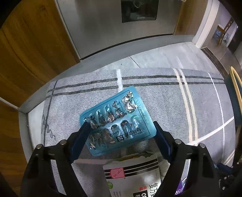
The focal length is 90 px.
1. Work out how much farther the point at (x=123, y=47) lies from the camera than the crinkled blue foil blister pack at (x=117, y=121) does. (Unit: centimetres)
31.0
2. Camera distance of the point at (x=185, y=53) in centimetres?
51.0
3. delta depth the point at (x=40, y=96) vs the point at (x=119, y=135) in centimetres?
26.2
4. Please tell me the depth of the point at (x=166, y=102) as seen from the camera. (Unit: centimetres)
13.9
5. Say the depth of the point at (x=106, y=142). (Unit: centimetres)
10.1
